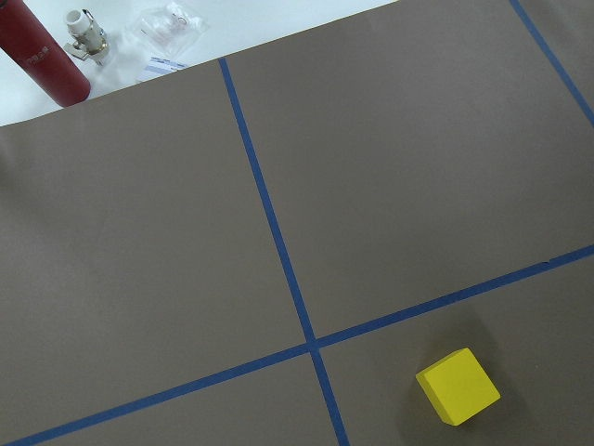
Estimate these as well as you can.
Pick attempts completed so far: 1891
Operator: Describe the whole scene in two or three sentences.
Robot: A flat grey-brown surface is divided by crossing blue lines, with a yellow block resting on it towards the lower right. Beyond its upper left edge is a white area holding a red cylindrical object, a small metal and white fitting, and some clear plastic packaging.
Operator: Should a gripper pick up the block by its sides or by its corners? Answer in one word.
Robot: Sides
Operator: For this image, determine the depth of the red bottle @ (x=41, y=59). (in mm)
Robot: ~614 mm
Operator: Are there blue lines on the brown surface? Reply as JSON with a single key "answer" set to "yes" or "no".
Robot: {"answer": "yes"}
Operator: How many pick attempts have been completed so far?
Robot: 1891 pick attempts
